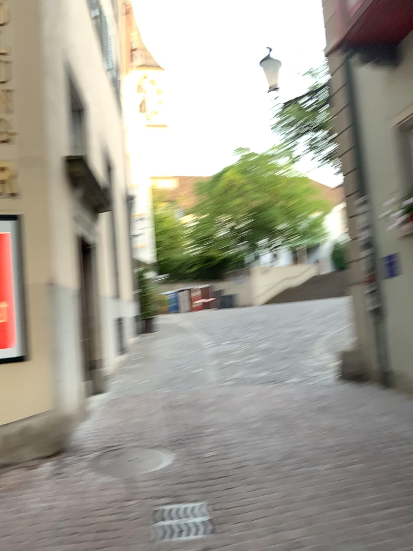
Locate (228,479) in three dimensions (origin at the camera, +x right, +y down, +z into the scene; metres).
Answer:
(0.17, 1.66, 3.73)

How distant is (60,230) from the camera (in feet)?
15.8

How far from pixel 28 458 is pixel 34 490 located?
2.27 feet

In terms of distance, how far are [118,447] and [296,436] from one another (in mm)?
1750

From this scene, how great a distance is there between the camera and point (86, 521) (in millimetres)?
3189

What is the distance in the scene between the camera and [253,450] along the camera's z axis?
427 centimetres

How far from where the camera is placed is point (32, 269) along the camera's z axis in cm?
471

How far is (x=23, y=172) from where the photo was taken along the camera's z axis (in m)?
4.78

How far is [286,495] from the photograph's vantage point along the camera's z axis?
133 inches

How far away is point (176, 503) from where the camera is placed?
3406 mm

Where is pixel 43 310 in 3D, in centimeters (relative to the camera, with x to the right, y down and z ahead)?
(-168, 37, 472)

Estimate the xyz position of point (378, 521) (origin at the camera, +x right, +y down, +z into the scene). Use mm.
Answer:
(1077, 1552, 2904)

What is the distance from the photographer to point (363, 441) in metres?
4.22

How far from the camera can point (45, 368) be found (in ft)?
15.5
